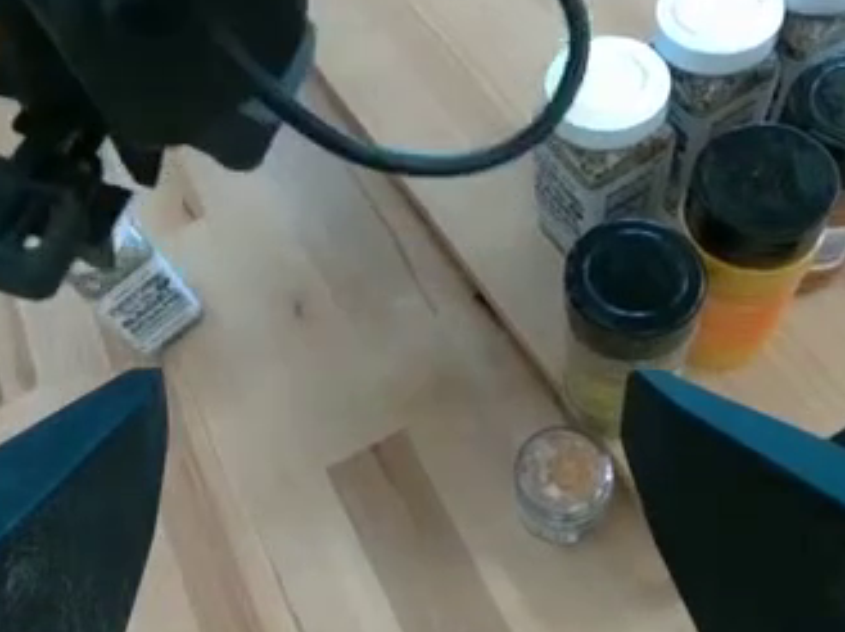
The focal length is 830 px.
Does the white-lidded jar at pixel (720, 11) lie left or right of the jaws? right
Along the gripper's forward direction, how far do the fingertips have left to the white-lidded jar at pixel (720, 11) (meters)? 0.226
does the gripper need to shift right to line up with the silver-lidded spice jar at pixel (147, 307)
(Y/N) N
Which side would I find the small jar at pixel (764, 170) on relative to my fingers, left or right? right
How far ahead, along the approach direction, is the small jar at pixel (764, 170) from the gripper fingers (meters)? 0.167
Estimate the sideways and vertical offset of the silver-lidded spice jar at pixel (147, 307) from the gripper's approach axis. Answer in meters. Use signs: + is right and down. [-0.104, 0.125]
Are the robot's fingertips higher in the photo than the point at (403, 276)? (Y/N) N
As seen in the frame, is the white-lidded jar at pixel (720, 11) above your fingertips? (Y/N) Y
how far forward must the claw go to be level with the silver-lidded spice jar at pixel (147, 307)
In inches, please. 12.3
